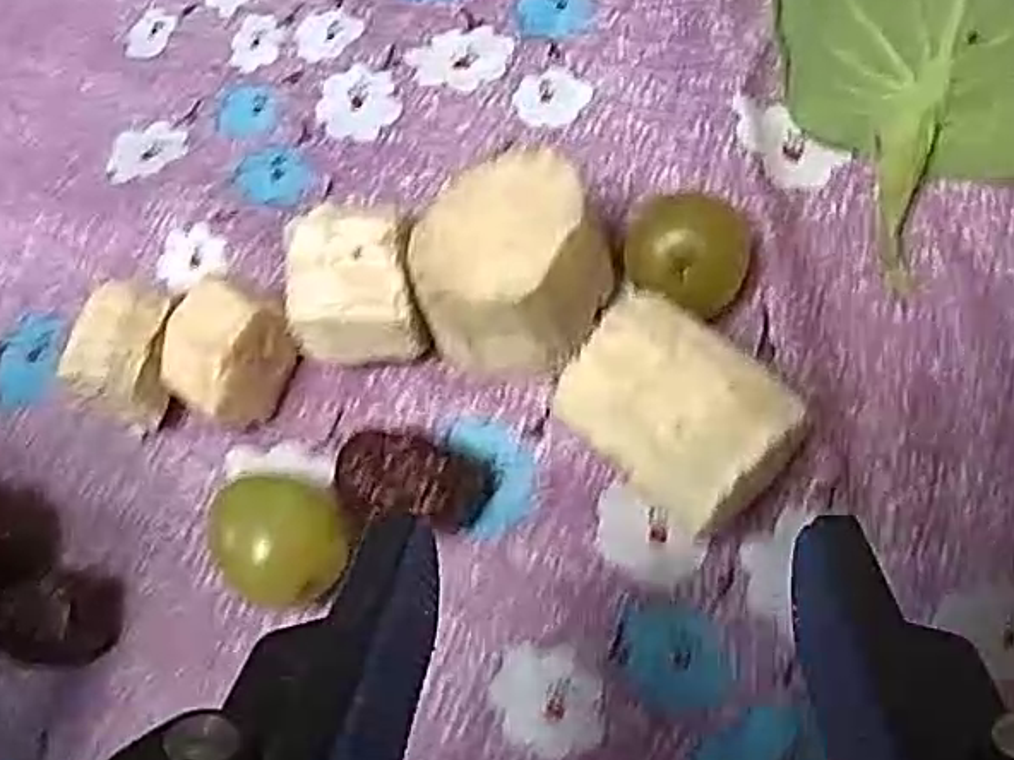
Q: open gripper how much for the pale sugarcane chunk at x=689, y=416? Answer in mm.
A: 38 millimeters
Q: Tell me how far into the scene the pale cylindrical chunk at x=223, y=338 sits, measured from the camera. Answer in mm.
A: 191 millimeters
